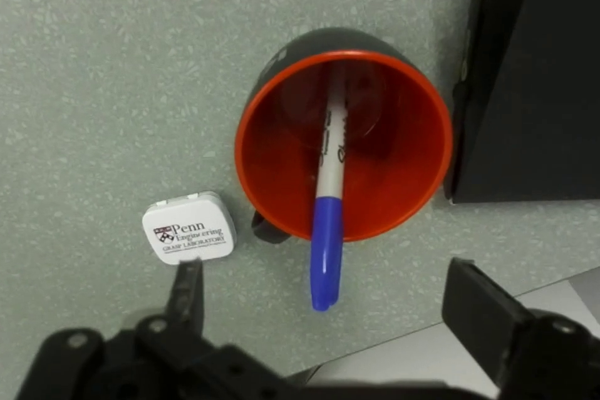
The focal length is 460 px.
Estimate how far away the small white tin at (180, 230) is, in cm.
32.8
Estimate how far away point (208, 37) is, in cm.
25.6
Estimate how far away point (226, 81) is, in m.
0.27
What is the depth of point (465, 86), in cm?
23.2
